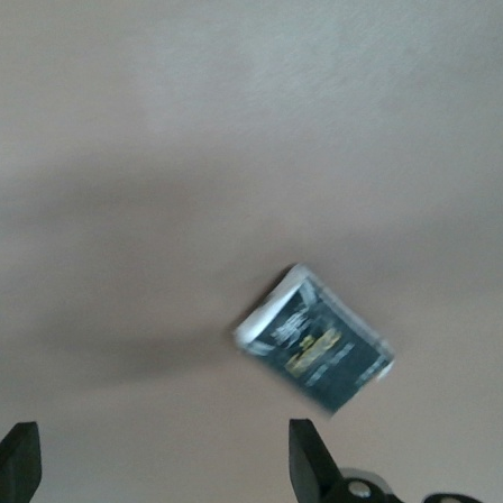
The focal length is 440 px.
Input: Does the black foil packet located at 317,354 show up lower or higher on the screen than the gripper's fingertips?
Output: higher
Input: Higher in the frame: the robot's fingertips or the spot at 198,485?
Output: the robot's fingertips
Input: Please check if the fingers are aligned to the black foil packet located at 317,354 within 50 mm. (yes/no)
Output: no
